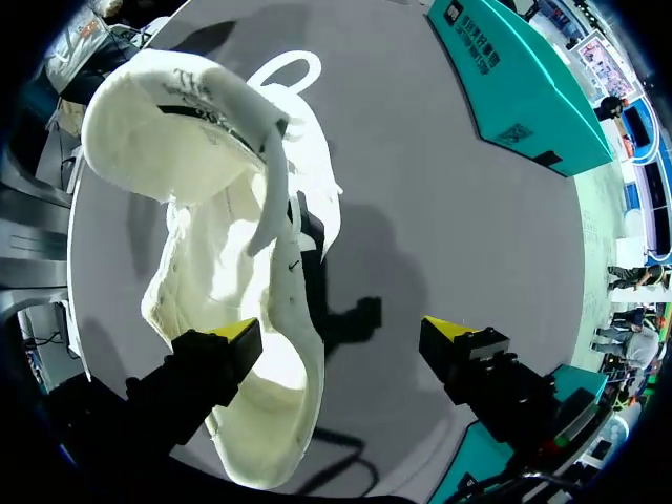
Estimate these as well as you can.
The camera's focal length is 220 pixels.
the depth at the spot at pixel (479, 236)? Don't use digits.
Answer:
eight inches
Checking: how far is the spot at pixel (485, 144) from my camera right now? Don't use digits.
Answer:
nine inches
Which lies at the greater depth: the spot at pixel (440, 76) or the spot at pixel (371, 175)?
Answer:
the spot at pixel (440, 76)
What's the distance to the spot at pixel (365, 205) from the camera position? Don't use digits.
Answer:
eight inches
